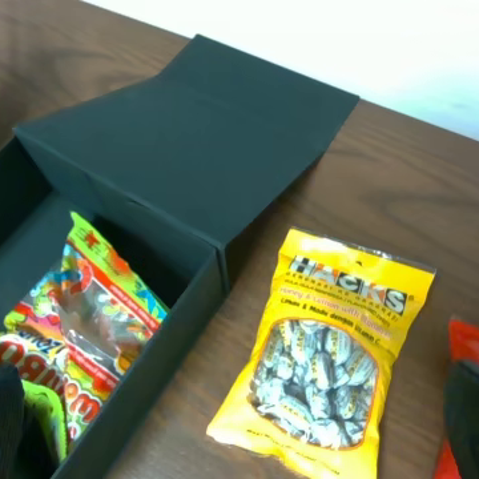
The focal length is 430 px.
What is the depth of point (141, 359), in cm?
25.4
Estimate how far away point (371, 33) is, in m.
0.407
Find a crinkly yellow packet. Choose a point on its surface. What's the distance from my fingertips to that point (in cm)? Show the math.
Where the fingertips would meet: pixel (225, 396), depth ≈ 9.5 cm
Crinkly yellow packet: pixel (302, 407), depth ≈ 28.3 cm
Forward = object depth - fingertip depth = 28.3 - 9.5 = 18.8 cm
Right of the fingertips ≈ 5.0 cm
Down from the fingertips ≈ 7.7 cm
Distance = sqrt(forward^2 + right^2 + down^2) = sqrt(18.8^2 + 5.0^2 + 7.7^2) = 20.9 cm
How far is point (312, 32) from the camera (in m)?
0.435
